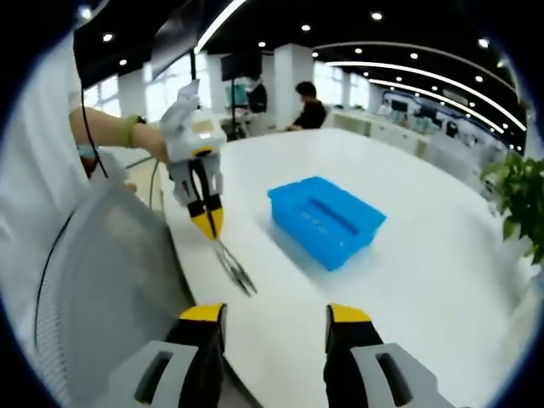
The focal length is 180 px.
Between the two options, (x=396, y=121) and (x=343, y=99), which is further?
(x=343, y=99)

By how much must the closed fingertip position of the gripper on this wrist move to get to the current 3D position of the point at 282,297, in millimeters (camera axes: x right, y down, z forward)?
(6, 38, 81)

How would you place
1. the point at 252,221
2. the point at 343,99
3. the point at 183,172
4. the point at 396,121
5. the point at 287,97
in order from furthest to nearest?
1. the point at 343,99
2. the point at 396,121
3. the point at 287,97
4. the point at 252,221
5. the point at 183,172

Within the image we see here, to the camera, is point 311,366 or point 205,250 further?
point 205,250

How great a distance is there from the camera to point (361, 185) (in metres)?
0.44

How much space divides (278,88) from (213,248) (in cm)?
422.3

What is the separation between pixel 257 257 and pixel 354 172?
16.30 inches

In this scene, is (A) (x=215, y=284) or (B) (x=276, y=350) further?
(A) (x=215, y=284)

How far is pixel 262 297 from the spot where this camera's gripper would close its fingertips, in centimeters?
9.3

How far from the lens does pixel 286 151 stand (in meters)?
0.66

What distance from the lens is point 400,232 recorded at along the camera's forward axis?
0.29m

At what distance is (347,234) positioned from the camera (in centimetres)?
28.9

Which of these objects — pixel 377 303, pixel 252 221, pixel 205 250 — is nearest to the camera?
pixel 377 303

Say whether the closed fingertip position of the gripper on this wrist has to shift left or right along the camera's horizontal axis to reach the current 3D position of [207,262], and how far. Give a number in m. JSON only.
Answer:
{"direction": "left", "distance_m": 0.103}

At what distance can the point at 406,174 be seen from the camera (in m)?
0.53

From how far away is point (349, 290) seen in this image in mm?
209

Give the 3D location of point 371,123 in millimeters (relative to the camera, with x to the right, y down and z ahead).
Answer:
(1463, -1407, 2161)

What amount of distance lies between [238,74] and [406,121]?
4644mm

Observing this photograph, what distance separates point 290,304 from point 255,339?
60 millimetres

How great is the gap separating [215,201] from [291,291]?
0.17m

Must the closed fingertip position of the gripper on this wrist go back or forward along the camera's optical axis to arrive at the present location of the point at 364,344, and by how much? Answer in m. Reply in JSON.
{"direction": "back", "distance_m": 0.072}

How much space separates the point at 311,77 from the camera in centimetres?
315.8

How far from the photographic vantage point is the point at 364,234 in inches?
8.55

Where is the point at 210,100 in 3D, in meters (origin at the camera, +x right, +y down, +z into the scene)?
(-1.442, -2.618, 3.254)

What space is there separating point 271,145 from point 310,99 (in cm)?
131.9

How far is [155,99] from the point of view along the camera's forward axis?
254.1 centimetres

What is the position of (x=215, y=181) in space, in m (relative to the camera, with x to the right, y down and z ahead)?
(-0.091, -0.055, 0.263)
